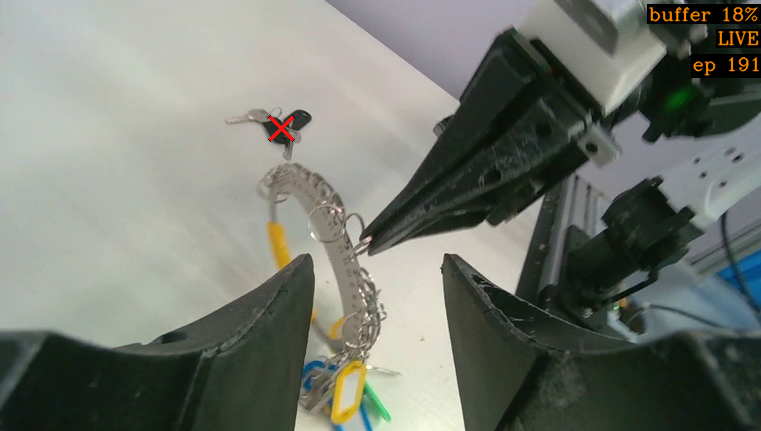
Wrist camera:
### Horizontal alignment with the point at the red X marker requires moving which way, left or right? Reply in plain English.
Left for the point at the red X marker.

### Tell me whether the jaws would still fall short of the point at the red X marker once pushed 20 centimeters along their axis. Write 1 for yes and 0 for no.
1

